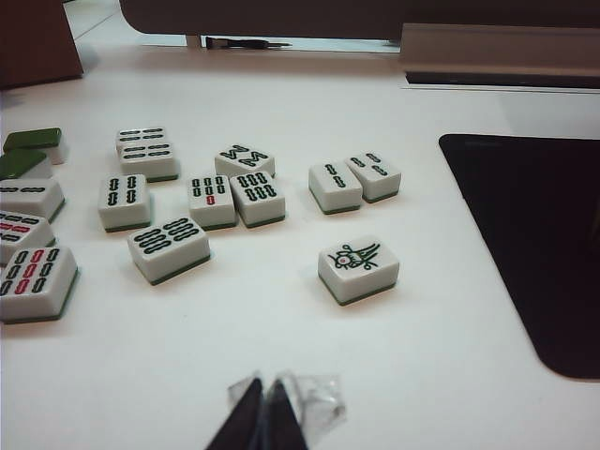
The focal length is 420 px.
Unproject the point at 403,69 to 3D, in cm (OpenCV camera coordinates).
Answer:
(13.9, -22.8, 62.3)

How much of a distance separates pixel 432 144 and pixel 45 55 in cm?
48.4

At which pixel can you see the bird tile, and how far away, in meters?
[358,268], 0.262 meters

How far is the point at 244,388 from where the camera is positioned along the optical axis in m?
0.221

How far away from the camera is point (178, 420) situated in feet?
0.682

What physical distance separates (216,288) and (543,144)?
0.364m

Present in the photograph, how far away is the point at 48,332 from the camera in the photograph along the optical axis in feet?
0.809

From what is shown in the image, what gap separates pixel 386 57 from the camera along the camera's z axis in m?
0.665

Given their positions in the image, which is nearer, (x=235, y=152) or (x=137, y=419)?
(x=137, y=419)

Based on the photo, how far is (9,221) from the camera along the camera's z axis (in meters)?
0.293

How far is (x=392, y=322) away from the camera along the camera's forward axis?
0.844ft

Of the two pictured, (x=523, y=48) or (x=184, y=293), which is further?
(x=523, y=48)

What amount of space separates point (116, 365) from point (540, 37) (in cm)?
68.7

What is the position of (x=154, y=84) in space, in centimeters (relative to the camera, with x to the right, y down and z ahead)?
(-19.9, -18.3, 55.5)

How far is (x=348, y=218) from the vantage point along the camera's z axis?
0.338 metres

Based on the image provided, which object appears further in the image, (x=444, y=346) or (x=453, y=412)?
(x=444, y=346)

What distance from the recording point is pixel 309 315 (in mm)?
260

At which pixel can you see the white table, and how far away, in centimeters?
(281, 356), 23.7 centimeters

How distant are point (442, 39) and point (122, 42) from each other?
0.505 m
